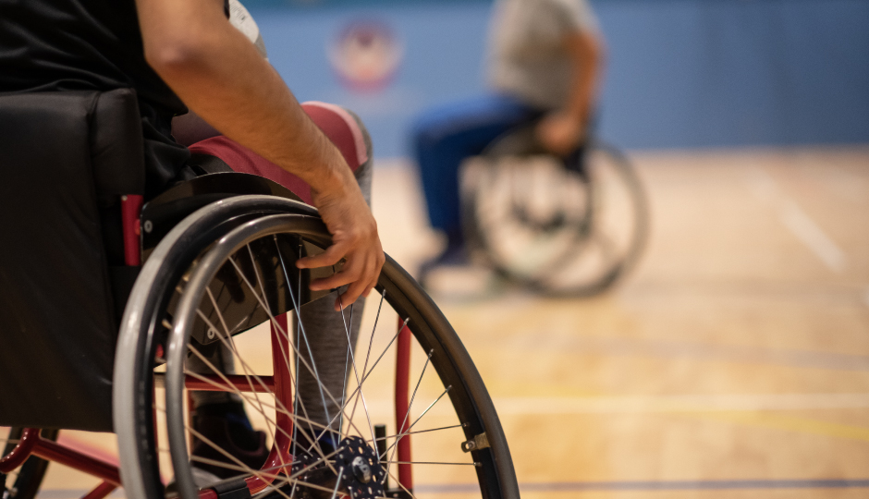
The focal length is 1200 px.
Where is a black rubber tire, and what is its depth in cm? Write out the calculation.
Location: (576, 228)
Edges: (461, 210), (646, 234)
Apparent span = √((646 - 461)² + (234 - 210)²) = 187 px
True span ≈ 60.4 cm
Distance from the camera = focal length · true span / apparent span = 1200 · 60.4 / 187 = 387.6 cm
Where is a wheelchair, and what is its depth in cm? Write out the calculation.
Location: (553, 213)
Edges: (460, 184), (645, 239)
Apparent span = √((645 - 460)² + (239 - 184)²) = 193 px
True span ≈ 65.7 cm
Distance from the camera = focal length · true span / apparent span = 1200 · 65.7 / 193 = 408.5 cm
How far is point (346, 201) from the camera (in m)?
1.749
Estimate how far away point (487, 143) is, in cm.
383.4
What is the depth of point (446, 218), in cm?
390.1
